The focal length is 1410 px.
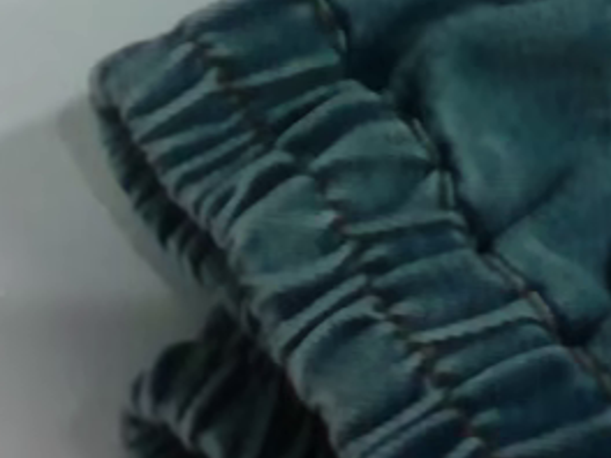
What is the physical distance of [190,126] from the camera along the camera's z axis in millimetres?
213

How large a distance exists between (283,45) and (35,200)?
0.061 metres

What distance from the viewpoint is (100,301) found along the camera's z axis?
0.804 feet

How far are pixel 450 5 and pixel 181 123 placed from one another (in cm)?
4.8

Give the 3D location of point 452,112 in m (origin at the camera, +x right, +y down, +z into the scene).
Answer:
(0.023, -0.018, 0.216)

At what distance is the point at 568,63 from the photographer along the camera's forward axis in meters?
0.221

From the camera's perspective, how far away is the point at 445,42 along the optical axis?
220 mm

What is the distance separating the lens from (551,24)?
223mm

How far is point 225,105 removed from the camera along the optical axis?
0.213m

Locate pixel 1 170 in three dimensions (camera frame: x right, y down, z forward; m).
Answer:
(-0.054, -0.011, 0.253)

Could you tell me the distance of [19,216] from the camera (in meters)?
0.250

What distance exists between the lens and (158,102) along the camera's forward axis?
0.214 meters
